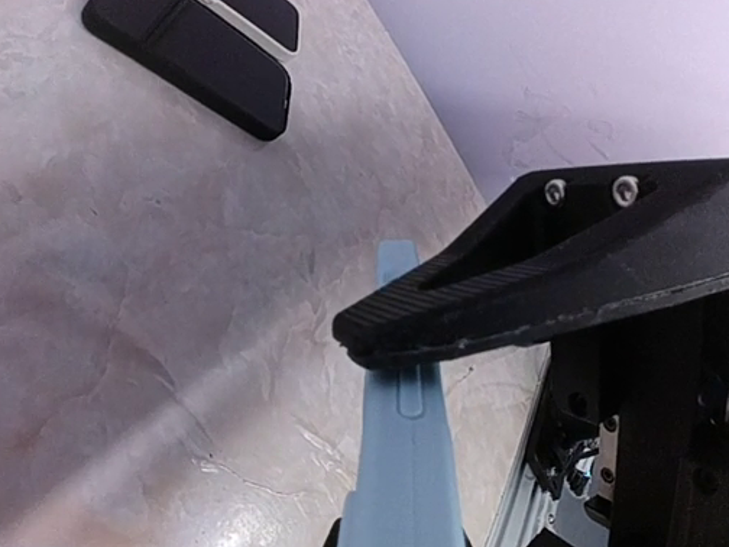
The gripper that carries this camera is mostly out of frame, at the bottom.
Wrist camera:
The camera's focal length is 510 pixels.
The phone at (146, 18) sits 29.0cm from the gripper's fingertips.
